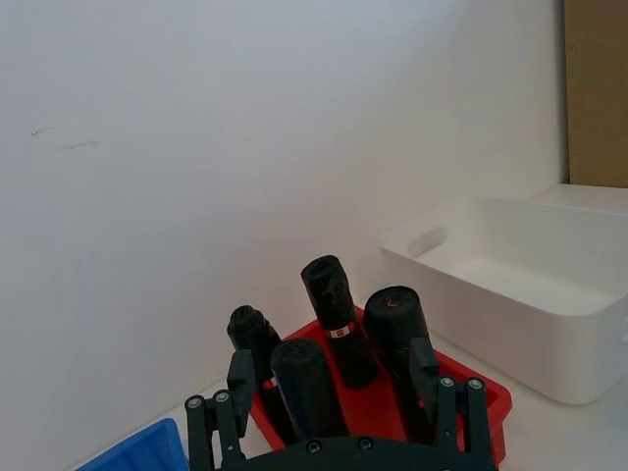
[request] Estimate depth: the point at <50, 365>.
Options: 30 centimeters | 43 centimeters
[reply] 43 centimeters
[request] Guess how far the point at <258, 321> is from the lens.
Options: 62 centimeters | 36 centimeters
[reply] 36 centimeters
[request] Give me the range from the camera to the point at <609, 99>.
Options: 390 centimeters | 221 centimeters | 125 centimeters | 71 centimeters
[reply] 71 centimeters
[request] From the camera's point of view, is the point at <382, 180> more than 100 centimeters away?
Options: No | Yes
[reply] No
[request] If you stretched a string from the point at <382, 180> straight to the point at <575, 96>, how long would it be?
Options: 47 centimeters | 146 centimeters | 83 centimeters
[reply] 47 centimeters
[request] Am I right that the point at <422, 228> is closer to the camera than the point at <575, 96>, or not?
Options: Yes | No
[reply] Yes
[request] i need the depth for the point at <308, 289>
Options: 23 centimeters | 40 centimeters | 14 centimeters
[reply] 40 centimeters
